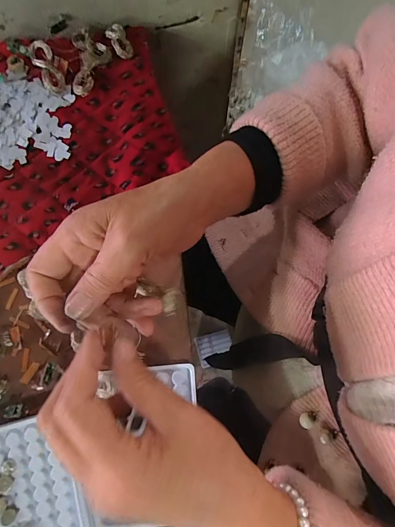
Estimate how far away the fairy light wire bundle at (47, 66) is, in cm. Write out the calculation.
Edges: (35, 40), (62, 91)
Physical span ≈ 6.4 cm
Span in the image = sqrt((62 - 35)^2 + (91 - 40)^2) = 58 px
Focal length ≈ 320 px
Distance = focal length * physical span / span in the image = 320 * 6.4 / 58 = 35.3 cm
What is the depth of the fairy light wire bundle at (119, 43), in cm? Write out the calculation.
Edges: (111, 26), (130, 58)
Physical span ≈ 4.3 cm
Span in the image = sqrt((130 - 111)^2 + (58 - 26)^2) = 37 px
Distance = focal length * physical span / span in the image = 320 * 4.3 / 37 = 37.2 cm
